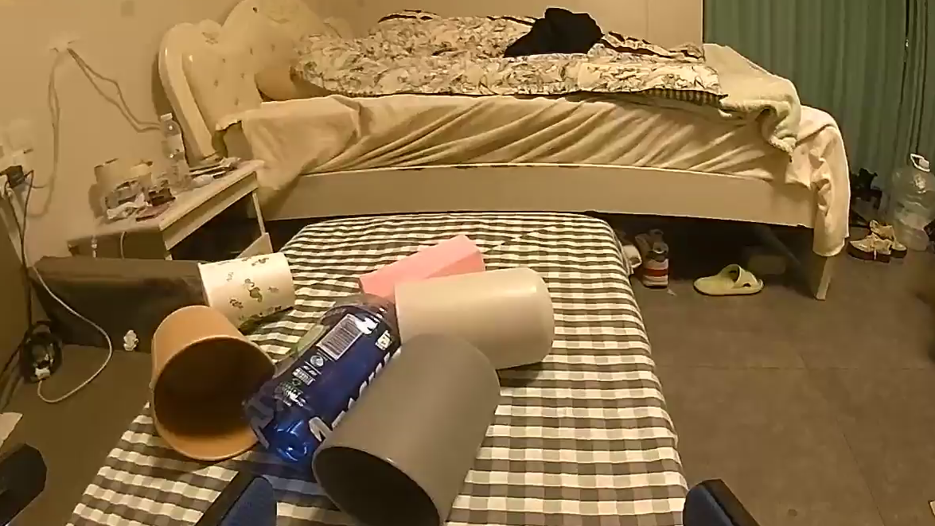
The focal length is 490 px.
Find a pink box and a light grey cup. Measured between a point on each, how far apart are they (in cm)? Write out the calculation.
Pink box: pixel (457, 256), depth ≈ 38.0 cm
Light grey cup: pixel (395, 461), depth ≈ 20.1 cm
Gap in the image plane ≈ 11.6 cm
Depth gap = 38.0 - 20.1 = 17.9 cm
Total distance = sqrt(gap in the image plane^2 + depth gap^2) = sqrt(11.6^2 + 17.9^2) = 21.3 cm
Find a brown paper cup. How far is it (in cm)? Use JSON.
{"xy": [205, 367], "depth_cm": 33.2}
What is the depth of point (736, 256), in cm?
153.1
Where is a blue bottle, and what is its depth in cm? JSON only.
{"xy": [338, 356], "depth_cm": 27.2}
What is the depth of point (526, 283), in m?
0.321
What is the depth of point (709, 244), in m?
1.629
